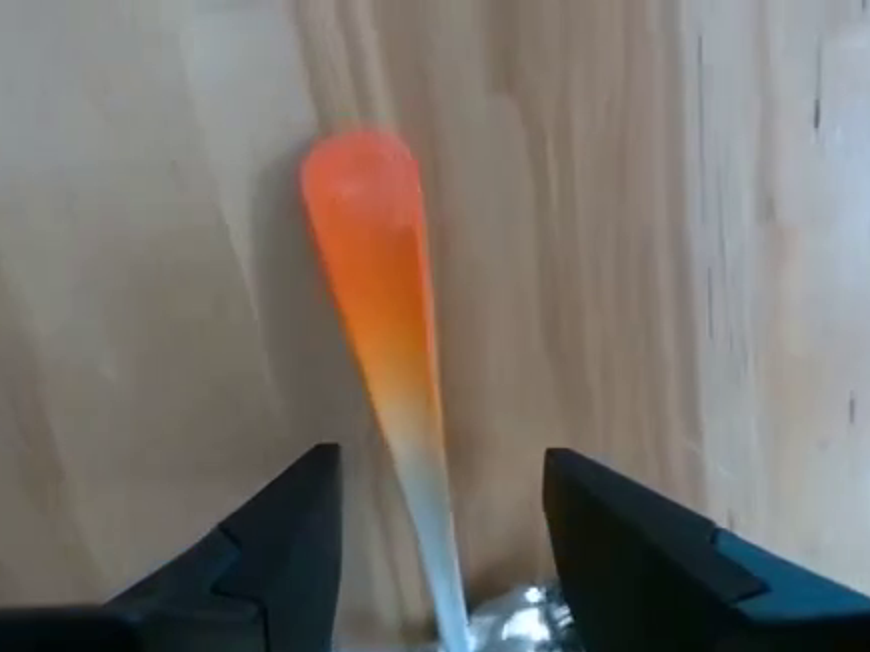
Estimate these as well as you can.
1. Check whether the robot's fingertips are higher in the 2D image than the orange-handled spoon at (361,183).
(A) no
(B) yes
A
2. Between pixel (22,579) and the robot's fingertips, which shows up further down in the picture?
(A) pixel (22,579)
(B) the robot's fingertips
A
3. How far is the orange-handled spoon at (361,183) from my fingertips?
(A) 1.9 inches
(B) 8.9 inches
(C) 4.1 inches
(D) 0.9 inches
A
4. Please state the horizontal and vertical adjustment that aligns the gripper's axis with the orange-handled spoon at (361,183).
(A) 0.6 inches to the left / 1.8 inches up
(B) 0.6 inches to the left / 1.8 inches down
A
